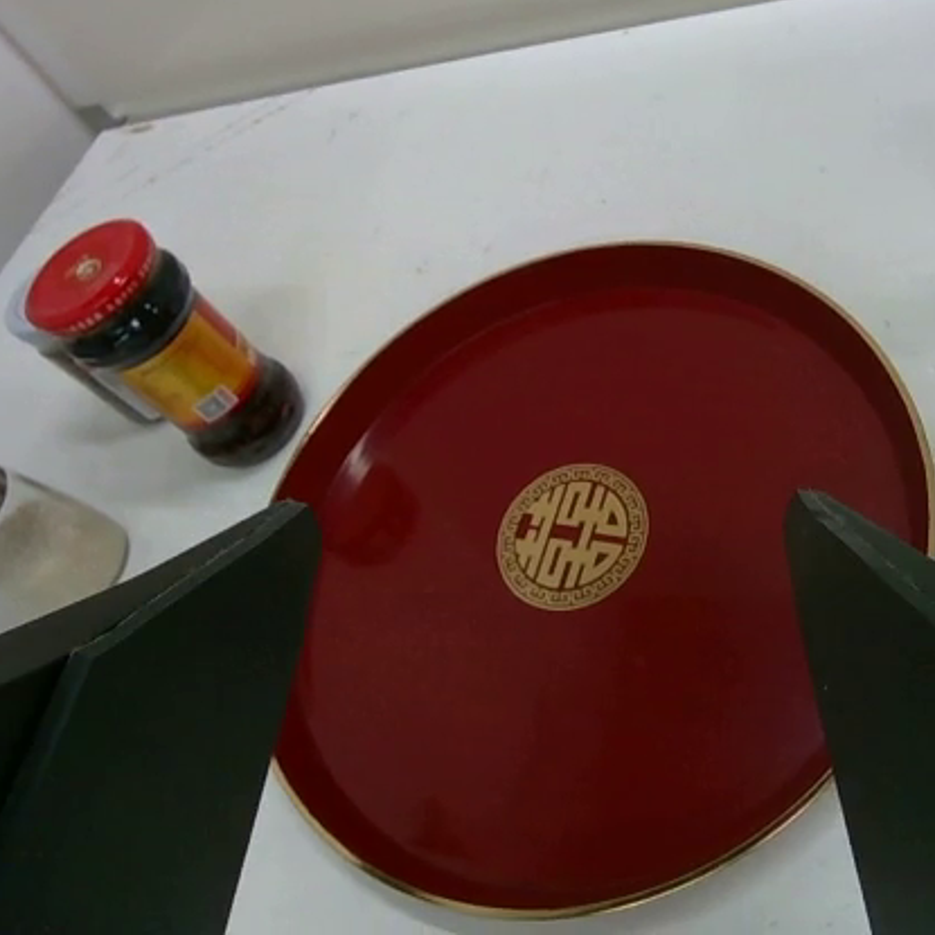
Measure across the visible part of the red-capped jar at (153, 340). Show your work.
Real span ~ 14.3 cm
Edge pixels: (60, 247), (269, 456)
Span in pixels = sqrt((269 - 60)**2 + (456 - 247)**2) = 296 px
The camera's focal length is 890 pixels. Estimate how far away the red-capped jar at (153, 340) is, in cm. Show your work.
Depth = focal length * real span / span in pixels = 890 * 14.3 / 296 = 43.0 cm
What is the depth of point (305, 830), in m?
0.359
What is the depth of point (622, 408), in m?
0.419
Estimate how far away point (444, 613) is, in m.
0.388
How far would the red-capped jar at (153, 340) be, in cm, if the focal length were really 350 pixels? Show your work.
Depth = focal length * real span / span in pixels = 350 * 14.3 / 296 = 16.9 cm
